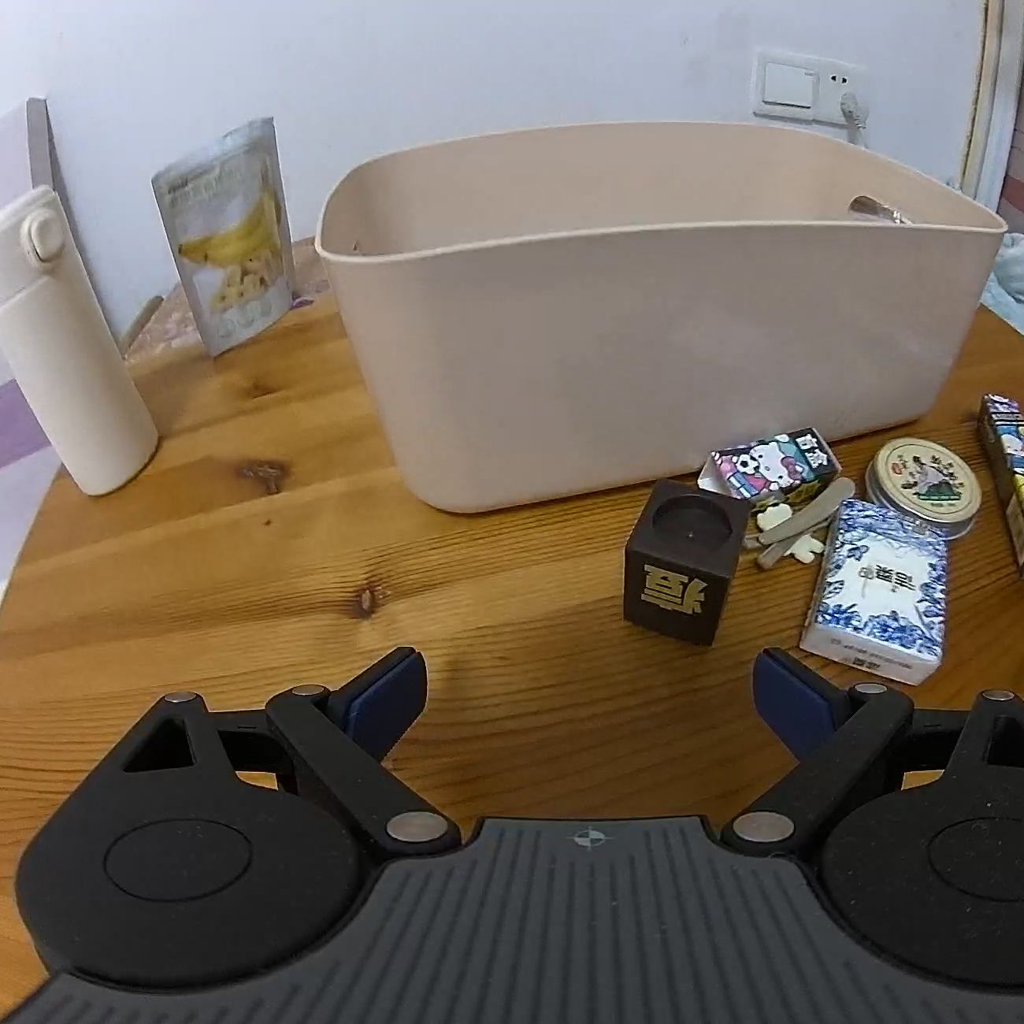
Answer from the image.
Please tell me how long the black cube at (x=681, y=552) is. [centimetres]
4.9 cm.

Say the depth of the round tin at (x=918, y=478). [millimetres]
223 mm.

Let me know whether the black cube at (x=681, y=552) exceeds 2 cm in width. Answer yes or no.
Yes.

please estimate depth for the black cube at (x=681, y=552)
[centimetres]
17.0 cm.

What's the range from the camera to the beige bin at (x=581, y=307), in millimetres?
167 mm.

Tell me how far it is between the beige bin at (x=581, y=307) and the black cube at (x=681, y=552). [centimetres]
7.8 cm.

